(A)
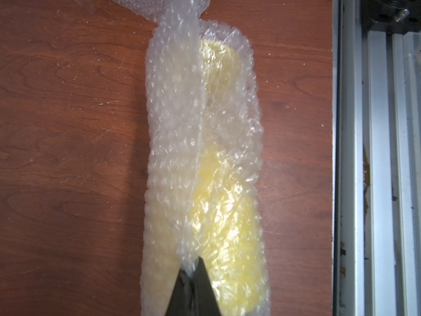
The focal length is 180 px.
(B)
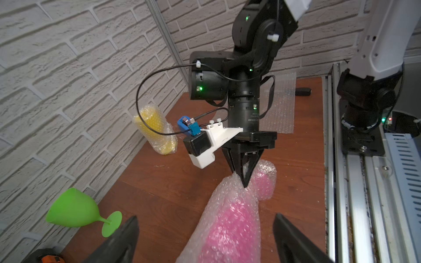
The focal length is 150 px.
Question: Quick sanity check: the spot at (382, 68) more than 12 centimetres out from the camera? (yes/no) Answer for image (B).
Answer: yes

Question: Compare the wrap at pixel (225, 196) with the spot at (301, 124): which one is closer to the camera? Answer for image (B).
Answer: Of the wrap at pixel (225, 196) and the spot at (301, 124), the shallower in depth is the wrap at pixel (225, 196).

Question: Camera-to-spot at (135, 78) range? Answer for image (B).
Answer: The depth of the spot at (135, 78) is 68.4 centimetres.

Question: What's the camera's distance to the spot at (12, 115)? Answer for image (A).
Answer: The estimated depth of the spot at (12, 115) from the camera is 18.0 centimetres.

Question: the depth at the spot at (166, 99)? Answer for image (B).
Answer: The z-distance from the camera to the spot at (166, 99) is 84.5 centimetres.

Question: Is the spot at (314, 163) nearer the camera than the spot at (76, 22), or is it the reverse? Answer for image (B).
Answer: Of the spot at (314, 163) and the spot at (76, 22), the shallower in depth is the spot at (314, 163).

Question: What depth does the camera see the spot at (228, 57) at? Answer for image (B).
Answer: The camera is separated from the spot at (228, 57) by 25.2 centimetres.

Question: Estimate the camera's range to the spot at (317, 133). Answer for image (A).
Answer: Looking through the camera, the spot at (317, 133) is about 20.9 centimetres away.

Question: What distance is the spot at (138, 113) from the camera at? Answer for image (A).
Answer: The distance from the camera to the spot at (138, 113) is 19.3 centimetres.

